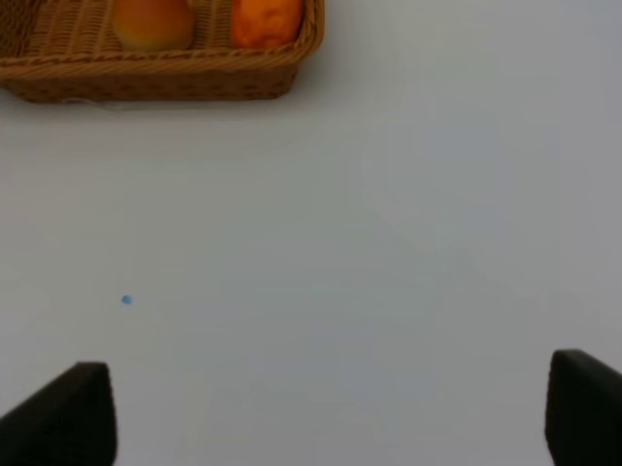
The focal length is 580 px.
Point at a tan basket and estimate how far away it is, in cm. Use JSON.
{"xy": [155, 83], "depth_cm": 45.8}
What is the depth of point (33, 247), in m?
0.427
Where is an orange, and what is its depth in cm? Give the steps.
Location: (264, 20)
Endpoints: (231, 24), (300, 24)
Size in pixels = 300 - 231 = 69 px
True size: about 5.4 cm
Distance = focal length * true size / size in pixels = 580 * 5.4 / 69 = 45.4 cm
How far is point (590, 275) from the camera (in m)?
0.400
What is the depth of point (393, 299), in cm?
39.6
